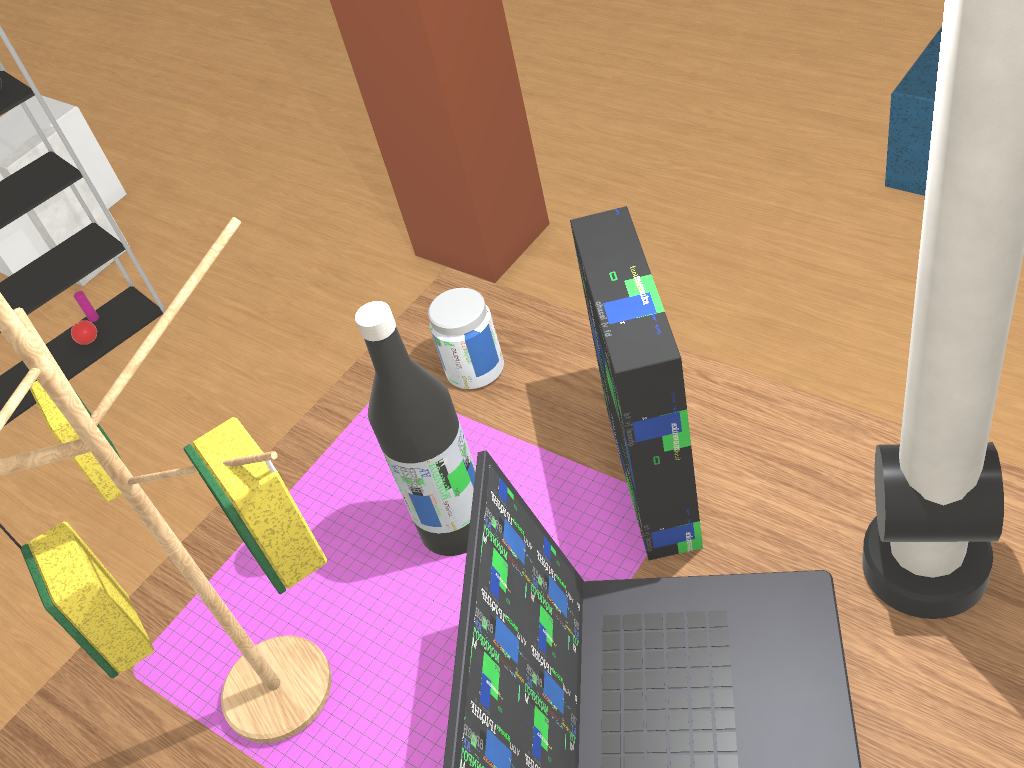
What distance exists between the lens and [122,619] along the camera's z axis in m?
0.811

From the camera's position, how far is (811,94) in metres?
2.912

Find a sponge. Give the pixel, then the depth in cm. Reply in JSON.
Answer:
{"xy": [86, 599], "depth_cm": 78.1}

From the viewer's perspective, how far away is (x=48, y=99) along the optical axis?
10.018 feet

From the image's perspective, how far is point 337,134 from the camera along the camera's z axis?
322.3 cm

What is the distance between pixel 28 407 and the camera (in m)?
2.659

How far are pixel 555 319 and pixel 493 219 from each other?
1.295 meters

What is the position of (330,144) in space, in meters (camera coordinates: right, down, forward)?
(-0.529, -0.698, 3.194)

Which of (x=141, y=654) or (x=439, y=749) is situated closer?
(x=141, y=654)

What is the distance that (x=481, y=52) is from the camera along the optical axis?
2312 mm

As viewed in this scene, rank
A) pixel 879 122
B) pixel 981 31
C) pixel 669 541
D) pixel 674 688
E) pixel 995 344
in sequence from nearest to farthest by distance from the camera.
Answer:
pixel 981 31, pixel 995 344, pixel 674 688, pixel 669 541, pixel 879 122

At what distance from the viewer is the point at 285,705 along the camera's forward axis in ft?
3.275

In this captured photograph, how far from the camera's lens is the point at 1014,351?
2204mm

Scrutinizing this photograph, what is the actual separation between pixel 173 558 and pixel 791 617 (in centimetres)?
52.5

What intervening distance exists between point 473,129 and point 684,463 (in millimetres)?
1576

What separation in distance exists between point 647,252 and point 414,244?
1.902ft

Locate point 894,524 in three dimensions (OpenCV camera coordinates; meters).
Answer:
(0.306, 0.112, 0.877)

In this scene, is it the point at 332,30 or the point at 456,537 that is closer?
the point at 456,537
